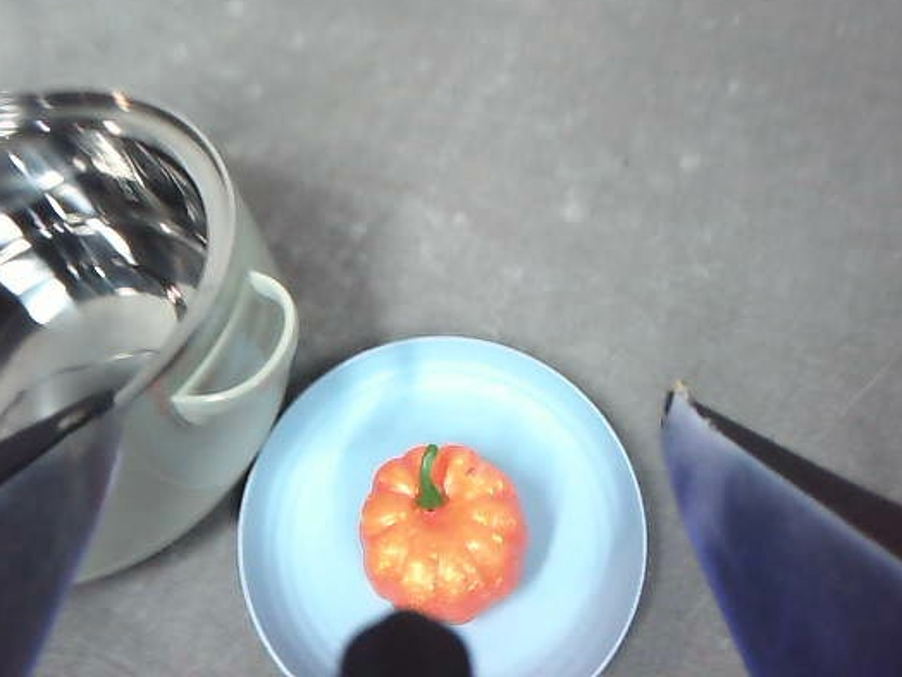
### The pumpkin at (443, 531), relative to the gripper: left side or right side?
right

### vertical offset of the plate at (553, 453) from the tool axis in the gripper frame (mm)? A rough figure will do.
down: 173

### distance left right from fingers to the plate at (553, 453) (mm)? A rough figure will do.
right: 85

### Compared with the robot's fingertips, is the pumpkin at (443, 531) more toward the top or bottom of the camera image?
bottom

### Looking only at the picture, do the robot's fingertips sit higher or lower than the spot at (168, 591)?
higher

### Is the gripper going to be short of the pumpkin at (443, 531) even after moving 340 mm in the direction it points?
no

